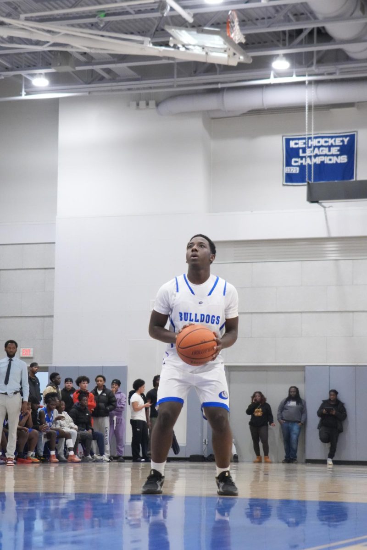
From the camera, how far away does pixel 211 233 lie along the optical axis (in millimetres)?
21094

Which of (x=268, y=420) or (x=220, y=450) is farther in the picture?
(x=268, y=420)

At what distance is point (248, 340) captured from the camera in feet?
68.2

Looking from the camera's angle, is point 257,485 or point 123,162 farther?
point 123,162

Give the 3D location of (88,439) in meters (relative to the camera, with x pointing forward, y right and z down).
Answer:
(16.73, -2.00, 3.48)

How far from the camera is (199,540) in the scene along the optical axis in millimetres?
3432

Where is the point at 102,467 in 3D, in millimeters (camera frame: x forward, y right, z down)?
(12258, -1259, 2976)

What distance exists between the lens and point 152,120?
2189 centimetres

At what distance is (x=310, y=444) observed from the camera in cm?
2005

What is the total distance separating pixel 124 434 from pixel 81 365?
229 centimetres

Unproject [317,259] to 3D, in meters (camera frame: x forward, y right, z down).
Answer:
(20.67, 3.49, -0.40)

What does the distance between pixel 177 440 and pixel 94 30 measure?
1045 cm

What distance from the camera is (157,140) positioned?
2177cm

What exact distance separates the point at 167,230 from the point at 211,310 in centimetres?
1519

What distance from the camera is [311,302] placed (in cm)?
2041

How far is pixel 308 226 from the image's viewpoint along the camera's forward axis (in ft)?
67.4

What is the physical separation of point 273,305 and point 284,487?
1328 cm

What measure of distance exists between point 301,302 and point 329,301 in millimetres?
705

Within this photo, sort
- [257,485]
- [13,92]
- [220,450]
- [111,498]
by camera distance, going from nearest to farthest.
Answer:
[111,498] → [220,450] → [257,485] → [13,92]

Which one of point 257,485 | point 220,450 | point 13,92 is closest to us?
point 220,450

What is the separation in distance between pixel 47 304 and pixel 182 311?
16968 millimetres

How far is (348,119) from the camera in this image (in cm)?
2114

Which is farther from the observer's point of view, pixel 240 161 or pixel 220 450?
pixel 240 161
